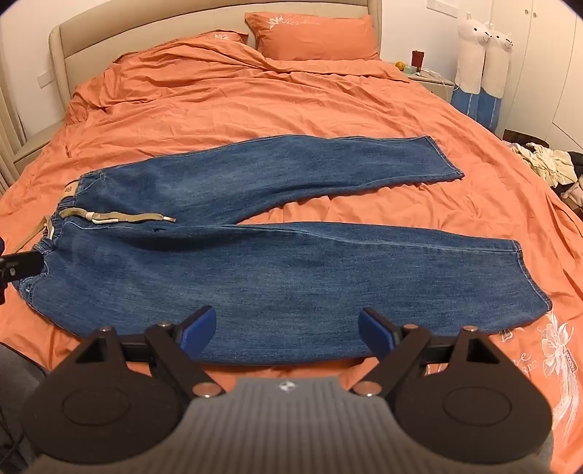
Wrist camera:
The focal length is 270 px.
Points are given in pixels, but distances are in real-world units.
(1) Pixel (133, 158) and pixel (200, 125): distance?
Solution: ~20.7 cm.
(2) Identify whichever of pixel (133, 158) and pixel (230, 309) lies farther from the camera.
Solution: Pixel (133, 158).
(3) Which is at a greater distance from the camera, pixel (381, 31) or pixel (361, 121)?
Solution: Pixel (381, 31).
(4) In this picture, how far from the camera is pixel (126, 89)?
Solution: ~83.7 cm.
